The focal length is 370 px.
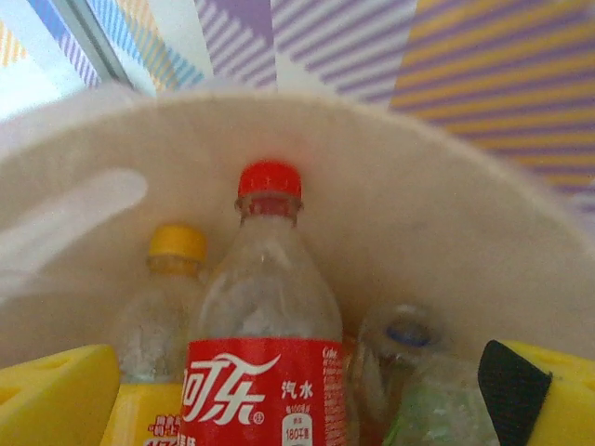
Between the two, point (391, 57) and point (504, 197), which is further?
point (391, 57)

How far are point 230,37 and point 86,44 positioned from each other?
363 millimetres

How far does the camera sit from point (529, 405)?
0.075 meters

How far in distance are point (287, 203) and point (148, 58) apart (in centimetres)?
36.8

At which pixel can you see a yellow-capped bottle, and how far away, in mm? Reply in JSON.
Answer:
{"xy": [174, 269], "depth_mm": 196}

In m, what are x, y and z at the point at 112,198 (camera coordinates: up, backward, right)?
(0.011, -0.159, -0.079)

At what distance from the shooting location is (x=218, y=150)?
0.515 feet

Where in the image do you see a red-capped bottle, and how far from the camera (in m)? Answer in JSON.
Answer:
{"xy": [265, 297], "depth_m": 0.142}

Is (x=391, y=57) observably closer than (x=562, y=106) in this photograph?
No

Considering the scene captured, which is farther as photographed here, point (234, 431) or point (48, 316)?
point (48, 316)

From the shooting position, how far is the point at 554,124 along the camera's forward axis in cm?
12.7

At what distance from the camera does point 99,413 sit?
8.6 cm

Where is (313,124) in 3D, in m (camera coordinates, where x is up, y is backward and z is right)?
(0.039, -0.142, 0.008)

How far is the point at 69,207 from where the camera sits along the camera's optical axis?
0.149m

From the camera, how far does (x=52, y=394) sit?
0.229 ft

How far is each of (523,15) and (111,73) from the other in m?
0.583

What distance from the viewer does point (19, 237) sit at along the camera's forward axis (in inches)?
5.63

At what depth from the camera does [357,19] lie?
16.1 centimetres

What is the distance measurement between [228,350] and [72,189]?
0.089 metres
